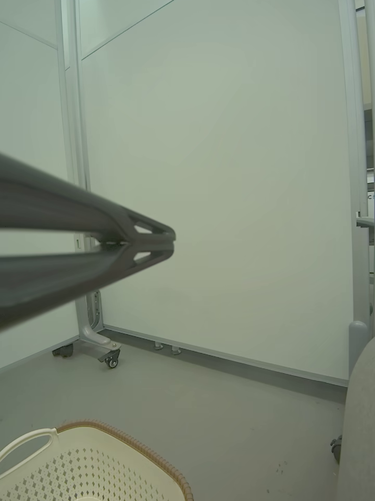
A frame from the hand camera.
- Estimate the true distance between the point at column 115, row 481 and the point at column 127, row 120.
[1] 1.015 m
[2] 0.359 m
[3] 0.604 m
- 1
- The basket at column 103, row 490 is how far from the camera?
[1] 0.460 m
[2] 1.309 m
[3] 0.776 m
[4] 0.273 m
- 1
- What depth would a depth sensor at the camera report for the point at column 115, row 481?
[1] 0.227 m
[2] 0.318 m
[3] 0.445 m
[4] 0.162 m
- 3
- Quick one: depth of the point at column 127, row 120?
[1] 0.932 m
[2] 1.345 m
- 1
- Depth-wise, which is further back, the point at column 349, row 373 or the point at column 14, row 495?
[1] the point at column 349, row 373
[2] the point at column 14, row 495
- 1
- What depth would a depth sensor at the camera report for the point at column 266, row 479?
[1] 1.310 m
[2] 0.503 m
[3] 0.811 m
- 2
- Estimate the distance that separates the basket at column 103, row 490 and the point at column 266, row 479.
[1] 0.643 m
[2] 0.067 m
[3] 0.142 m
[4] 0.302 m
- 4
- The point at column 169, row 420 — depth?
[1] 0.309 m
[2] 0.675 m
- 2
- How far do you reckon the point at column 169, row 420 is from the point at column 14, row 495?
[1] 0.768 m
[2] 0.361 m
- 2
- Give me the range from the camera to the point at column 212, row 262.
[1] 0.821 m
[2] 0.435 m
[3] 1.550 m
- 1
